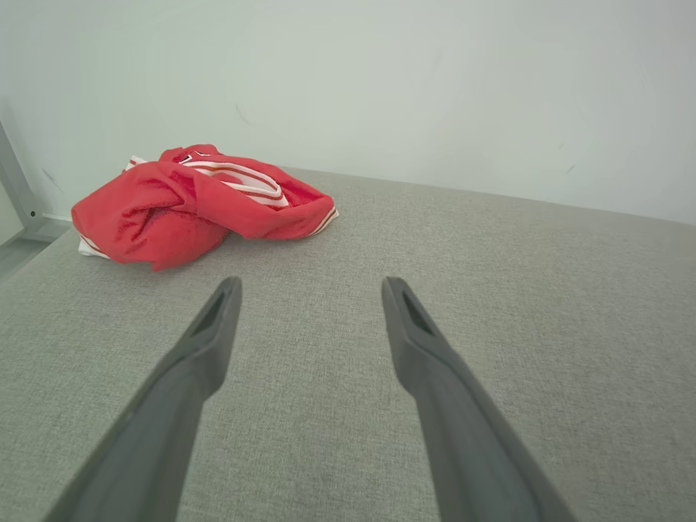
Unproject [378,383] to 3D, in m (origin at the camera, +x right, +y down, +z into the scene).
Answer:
(0.017, 0.073, 0.215)

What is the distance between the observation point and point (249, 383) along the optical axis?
8.08 inches

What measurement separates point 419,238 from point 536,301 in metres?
0.104

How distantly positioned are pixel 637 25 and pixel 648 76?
0.240 ft

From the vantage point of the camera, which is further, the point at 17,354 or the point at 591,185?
the point at 591,185

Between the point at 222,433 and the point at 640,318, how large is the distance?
0.307 meters

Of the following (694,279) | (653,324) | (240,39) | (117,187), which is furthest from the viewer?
(240,39)

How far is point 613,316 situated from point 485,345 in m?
0.115

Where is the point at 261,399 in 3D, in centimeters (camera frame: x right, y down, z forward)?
(-4.9, 7.9, 20.0)

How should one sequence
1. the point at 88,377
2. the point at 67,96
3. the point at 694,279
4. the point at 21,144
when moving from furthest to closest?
the point at 21,144
the point at 67,96
the point at 694,279
the point at 88,377

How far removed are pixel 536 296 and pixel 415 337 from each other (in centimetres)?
24.2

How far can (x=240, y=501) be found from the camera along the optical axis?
166 millimetres

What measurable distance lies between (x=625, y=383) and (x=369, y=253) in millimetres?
188

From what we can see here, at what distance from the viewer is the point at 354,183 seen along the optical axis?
1.406 ft

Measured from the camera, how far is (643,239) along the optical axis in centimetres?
40.1

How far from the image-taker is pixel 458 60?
514mm

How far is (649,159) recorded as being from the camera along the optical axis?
0.580 metres

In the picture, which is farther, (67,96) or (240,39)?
(67,96)

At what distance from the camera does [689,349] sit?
26.8 centimetres

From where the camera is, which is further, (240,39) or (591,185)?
(591,185)

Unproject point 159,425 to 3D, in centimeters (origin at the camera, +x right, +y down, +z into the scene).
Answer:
(-3.3, 2.9, 6.0)

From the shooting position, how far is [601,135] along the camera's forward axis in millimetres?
563

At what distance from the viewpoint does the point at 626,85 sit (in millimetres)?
522
